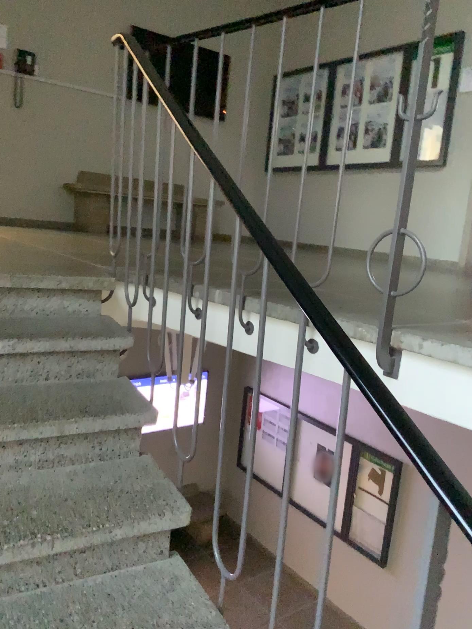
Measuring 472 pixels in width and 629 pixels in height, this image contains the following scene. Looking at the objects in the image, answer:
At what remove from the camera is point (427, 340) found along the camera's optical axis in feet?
4.95

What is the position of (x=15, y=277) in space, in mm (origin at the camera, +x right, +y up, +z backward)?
(-835, 142, -2047)

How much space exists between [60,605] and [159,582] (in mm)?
240

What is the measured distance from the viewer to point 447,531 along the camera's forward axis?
79 centimetres

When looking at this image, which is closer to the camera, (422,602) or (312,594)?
(422,602)

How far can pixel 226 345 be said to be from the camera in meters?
1.56

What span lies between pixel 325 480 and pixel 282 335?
91 centimetres

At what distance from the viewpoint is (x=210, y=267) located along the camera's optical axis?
2179mm

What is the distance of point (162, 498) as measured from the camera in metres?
1.48

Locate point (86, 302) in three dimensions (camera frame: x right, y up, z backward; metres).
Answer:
(-0.57, 0.05, -2.06)

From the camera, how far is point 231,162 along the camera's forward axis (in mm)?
1864

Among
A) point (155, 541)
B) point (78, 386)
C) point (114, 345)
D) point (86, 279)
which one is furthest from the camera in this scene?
point (86, 279)

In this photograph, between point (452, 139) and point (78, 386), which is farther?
point (452, 139)

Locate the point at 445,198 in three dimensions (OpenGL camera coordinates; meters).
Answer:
(1.86, 1.04, -4.83)

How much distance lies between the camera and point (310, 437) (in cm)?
102

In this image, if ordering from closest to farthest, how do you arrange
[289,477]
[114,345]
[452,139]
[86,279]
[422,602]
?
1. [422,602]
2. [289,477]
3. [114,345]
4. [86,279]
5. [452,139]

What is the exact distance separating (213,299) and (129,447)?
65 centimetres

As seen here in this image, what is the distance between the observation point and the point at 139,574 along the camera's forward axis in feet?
4.55

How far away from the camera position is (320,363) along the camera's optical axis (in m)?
1.73

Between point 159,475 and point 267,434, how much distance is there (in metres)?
0.56

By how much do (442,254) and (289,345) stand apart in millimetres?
3451

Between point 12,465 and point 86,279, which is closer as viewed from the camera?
point 12,465

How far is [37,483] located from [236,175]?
1.16 m
